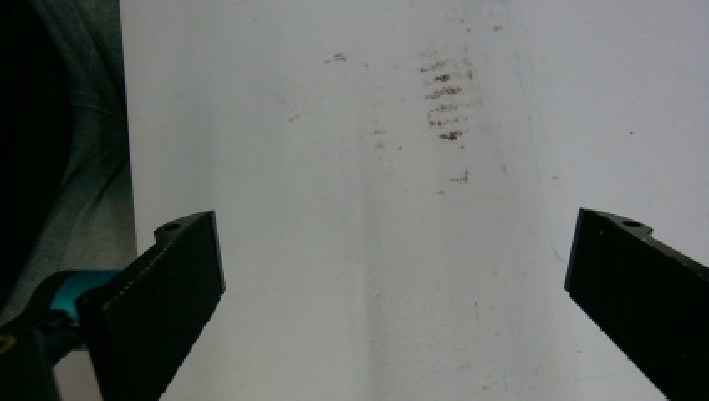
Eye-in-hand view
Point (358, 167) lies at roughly 27.1 cm from the camera.
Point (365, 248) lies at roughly 26.6 cm from the camera.
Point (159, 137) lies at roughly 26.9 cm from the camera.
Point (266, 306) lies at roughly 26.0 cm from the camera.
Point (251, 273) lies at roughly 26.2 cm from the camera.
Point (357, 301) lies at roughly 26.2 cm from the camera.
